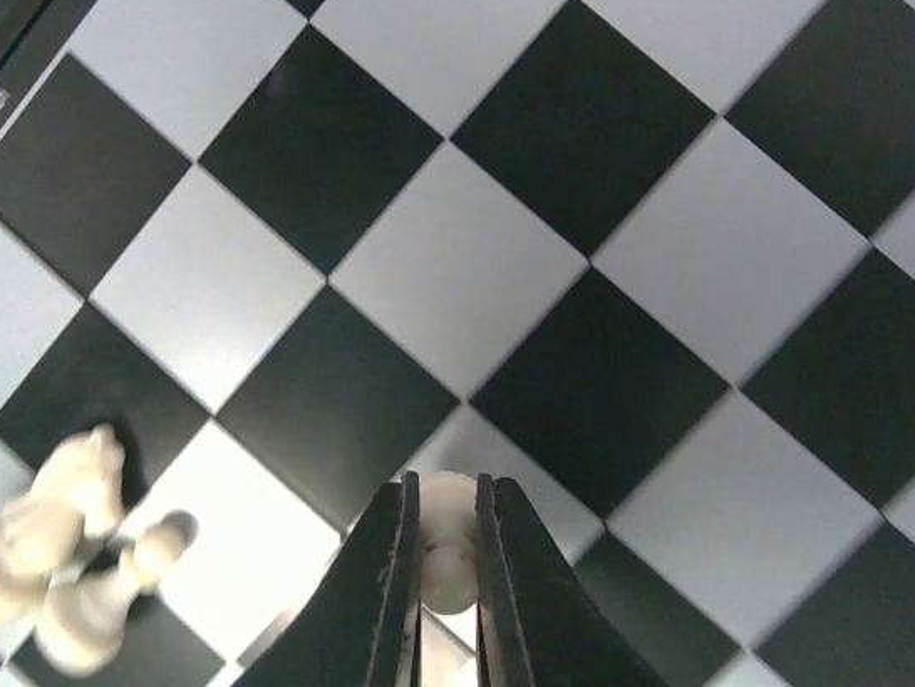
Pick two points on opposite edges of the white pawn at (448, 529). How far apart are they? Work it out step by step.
Real span ≈ 1.9 cm
Edges: (448, 473), (448, 614)
Apparent span = 614 − 473 = 141 px
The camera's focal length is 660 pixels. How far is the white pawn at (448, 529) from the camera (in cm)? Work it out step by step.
Depth = focal length × real span ÷ apparent span = 660 × 1.9 ÷ 141 = 8.9 cm
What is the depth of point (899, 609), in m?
0.11
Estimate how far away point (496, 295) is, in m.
0.11
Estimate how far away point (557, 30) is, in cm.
10.8
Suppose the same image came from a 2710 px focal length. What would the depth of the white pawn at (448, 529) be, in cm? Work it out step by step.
Depth = focal length × real span ÷ apparent span = 2710 × 1.9 ÷ 141 = 36.5 cm
